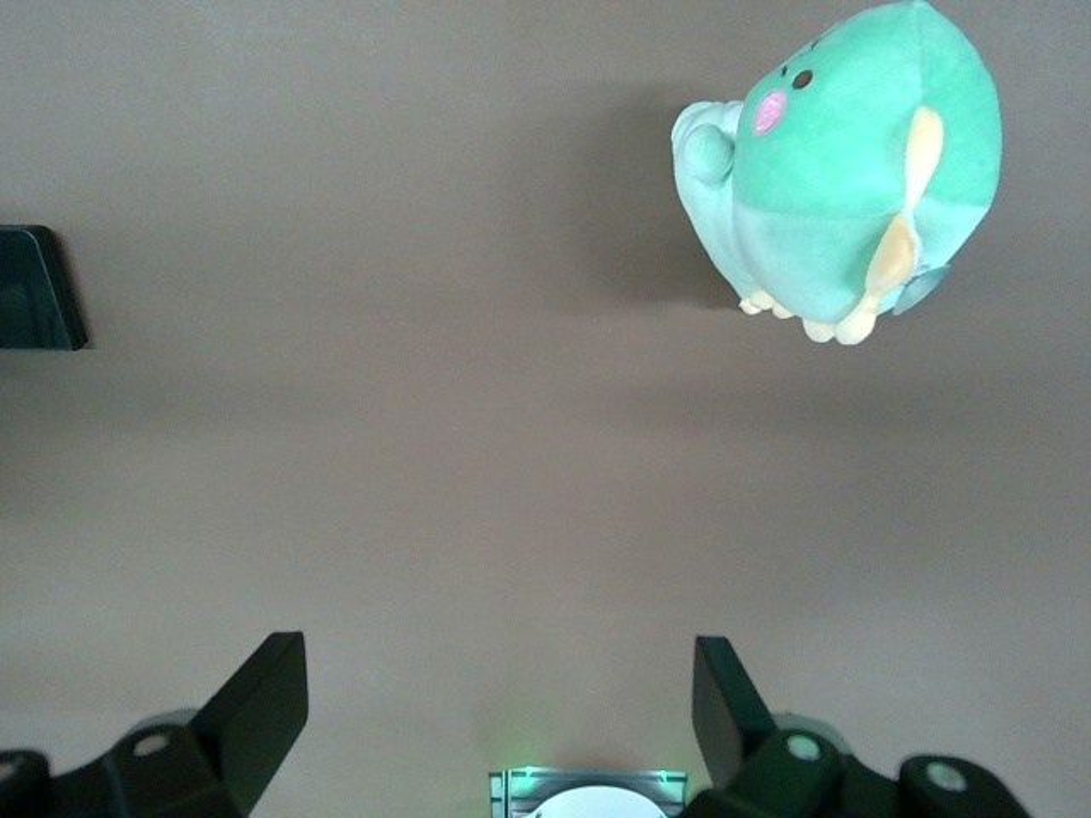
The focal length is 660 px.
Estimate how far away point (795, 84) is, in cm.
26.2
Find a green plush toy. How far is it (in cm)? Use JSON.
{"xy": [836, 188], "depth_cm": 25.5}
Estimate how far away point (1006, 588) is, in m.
0.547
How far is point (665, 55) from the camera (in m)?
0.387
